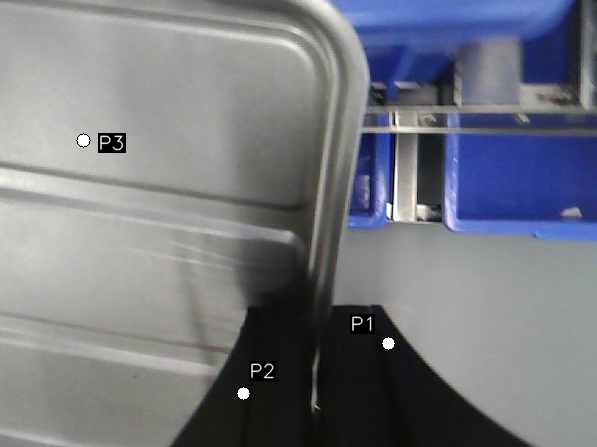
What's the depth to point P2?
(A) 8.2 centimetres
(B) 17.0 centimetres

A

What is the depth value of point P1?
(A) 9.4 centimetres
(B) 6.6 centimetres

A

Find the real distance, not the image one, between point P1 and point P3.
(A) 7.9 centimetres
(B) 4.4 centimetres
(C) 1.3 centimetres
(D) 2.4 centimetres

A

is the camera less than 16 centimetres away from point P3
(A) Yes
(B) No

A

